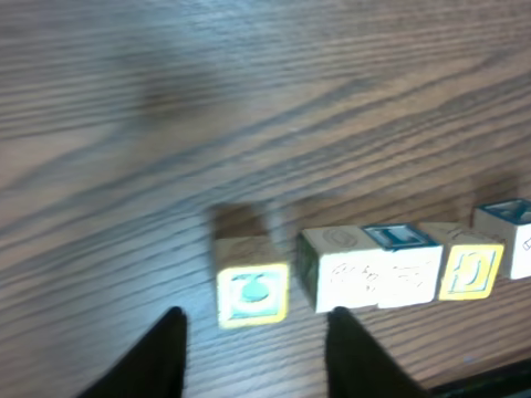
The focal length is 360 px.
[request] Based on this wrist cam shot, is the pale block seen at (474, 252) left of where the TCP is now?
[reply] No.
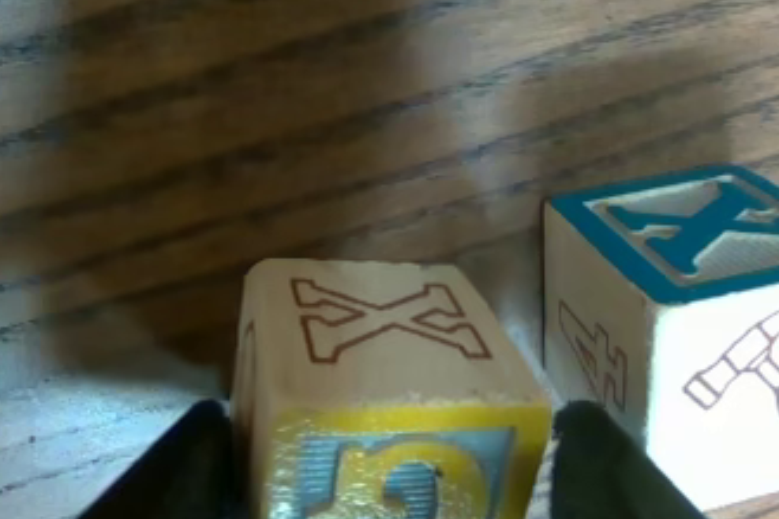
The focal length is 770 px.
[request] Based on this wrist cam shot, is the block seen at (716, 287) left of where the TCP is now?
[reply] No.
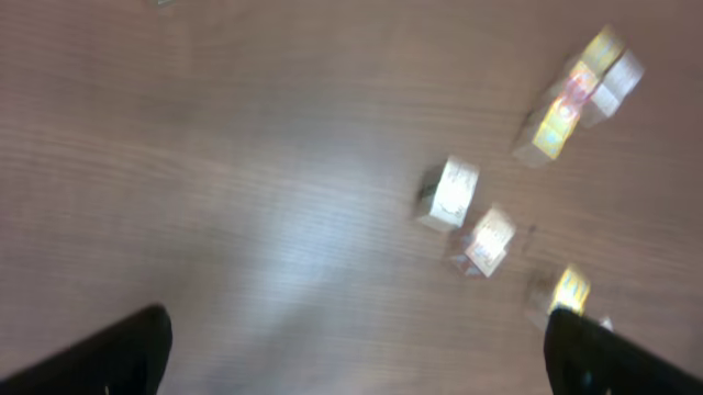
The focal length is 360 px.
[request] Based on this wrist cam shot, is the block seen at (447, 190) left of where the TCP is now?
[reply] No.
